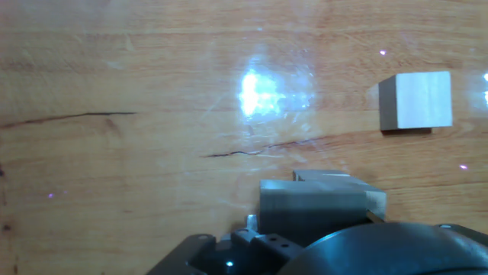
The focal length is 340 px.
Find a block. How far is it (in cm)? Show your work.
Position in the image: (415, 104)
Endpoints: (413, 72), (416, 127)
Span in the image = √((416 - 413)² + (127 - 72)²) = 55 px
Real span ≈ 6.0 cm
Distance = focal length · real span / span in the image = 340 · 6.0 / 55 = 37.1 cm
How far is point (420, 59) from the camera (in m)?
0.434
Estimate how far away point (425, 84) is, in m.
0.377
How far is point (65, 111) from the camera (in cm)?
45.4
